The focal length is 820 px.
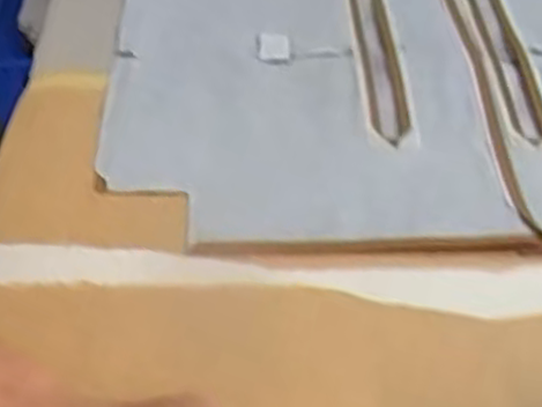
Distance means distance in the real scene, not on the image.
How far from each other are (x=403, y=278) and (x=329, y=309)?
0.044 metres

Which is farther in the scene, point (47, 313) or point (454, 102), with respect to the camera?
point (454, 102)

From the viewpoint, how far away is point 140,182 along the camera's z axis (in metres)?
0.465

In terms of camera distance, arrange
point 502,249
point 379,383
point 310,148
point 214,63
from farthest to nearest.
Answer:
point 214,63 → point 310,148 → point 502,249 → point 379,383

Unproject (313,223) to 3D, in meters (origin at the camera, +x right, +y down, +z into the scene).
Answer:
(0.024, 0.011, 0.447)

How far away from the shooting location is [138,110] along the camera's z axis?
19.66 inches

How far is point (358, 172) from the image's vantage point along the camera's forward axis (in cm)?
46.2

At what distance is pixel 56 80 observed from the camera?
0.511 metres

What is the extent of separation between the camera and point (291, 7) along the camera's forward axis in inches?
22.59

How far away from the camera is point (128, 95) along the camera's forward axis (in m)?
0.508

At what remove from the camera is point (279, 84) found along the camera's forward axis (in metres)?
0.515

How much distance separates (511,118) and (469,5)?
0.408 ft

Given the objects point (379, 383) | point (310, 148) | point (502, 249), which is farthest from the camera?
point (310, 148)

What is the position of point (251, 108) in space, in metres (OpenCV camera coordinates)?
(-0.012, -0.058, 0.500)

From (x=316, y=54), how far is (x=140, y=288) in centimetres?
21.2

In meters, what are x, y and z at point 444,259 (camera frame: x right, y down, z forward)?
(0.090, 0.029, 0.424)

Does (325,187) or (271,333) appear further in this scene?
(325,187)

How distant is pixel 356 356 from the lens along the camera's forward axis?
1.248ft

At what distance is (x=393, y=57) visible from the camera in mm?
540

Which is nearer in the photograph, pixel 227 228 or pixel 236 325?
pixel 236 325

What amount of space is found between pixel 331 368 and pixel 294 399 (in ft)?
0.073

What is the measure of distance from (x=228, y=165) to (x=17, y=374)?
19.2 cm

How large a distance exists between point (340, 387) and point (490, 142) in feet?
0.608
